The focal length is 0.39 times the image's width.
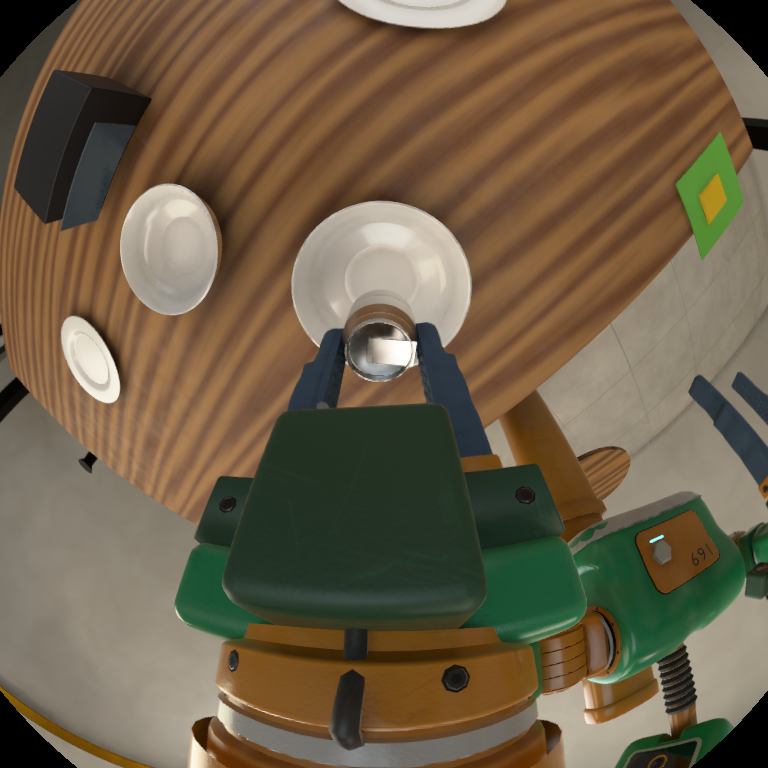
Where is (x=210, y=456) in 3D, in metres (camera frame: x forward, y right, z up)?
(0.459, -0.312, -0.130)

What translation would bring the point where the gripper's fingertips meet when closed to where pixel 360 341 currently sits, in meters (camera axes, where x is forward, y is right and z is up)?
(-0.025, -0.010, -0.005)

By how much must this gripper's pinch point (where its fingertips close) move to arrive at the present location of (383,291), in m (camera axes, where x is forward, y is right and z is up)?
(-0.003, 0.002, 0.027)

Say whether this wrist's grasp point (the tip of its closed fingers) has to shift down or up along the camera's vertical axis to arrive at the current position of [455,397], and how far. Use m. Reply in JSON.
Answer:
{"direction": "down", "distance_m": 0.031}

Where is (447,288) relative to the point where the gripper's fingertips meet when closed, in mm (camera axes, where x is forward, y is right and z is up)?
(106, 63, 67)

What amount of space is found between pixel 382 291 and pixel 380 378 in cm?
5.1

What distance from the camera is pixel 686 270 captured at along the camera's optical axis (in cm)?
85.3

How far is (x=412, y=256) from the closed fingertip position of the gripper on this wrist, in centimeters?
14.4

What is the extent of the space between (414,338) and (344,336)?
36 millimetres

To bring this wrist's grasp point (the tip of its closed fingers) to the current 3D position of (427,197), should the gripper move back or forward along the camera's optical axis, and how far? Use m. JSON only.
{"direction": "forward", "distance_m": 0.074}

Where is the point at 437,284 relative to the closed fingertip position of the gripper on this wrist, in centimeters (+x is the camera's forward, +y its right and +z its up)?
(11.0, 5.4, 7.2)

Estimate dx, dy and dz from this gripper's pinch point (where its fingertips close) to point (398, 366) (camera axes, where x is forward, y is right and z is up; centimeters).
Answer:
(-1.7, 0.9, -1.7)

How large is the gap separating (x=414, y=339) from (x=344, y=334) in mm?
36

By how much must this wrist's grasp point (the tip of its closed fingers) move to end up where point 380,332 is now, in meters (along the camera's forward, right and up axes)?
(-0.027, 0.000, -0.001)

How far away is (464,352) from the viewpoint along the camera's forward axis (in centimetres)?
33.5

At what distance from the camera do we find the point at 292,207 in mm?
246

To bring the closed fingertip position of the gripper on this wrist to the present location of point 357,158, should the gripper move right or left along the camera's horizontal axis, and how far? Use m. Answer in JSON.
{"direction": "left", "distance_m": 0.023}

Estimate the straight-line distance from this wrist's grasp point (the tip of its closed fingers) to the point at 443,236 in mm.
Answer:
126

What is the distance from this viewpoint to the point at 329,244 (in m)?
0.251

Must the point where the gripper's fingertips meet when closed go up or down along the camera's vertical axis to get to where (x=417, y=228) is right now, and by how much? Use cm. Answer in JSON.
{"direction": "up", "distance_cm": 11.4}
